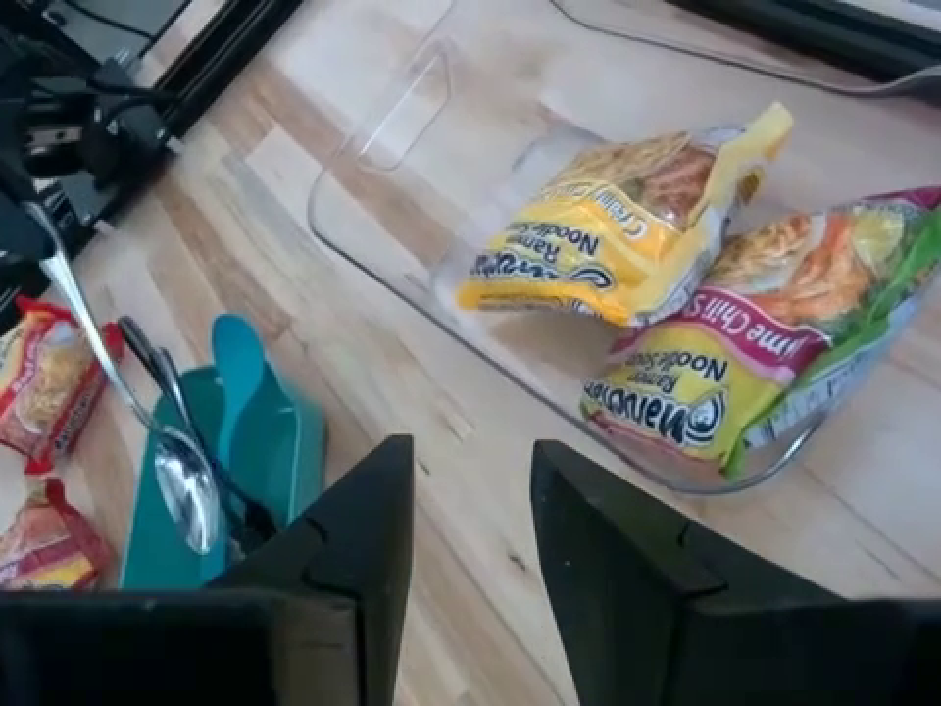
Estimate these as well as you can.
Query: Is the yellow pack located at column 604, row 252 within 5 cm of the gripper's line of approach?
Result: No.
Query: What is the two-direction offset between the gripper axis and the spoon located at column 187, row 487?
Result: 14.7 cm to the left, then 15.1 cm down.
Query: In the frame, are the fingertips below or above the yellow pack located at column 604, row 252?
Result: Below.
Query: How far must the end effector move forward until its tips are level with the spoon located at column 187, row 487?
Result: About 22.9 cm.
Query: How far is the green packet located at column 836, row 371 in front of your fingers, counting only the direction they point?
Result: About 8.6 cm.
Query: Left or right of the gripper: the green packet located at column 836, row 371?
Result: Right.
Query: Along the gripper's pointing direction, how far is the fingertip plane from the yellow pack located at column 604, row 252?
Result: About 17.3 cm.
